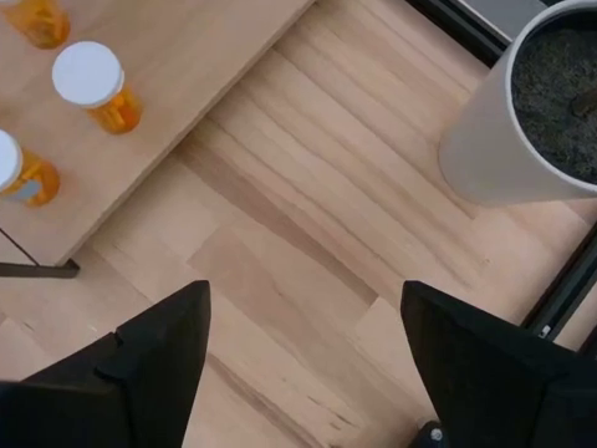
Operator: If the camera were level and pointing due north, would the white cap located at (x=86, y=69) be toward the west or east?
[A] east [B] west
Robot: [B] west
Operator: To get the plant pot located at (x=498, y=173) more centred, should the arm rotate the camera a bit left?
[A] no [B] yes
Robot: [A] no
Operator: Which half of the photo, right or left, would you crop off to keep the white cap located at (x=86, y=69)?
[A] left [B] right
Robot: [B] right
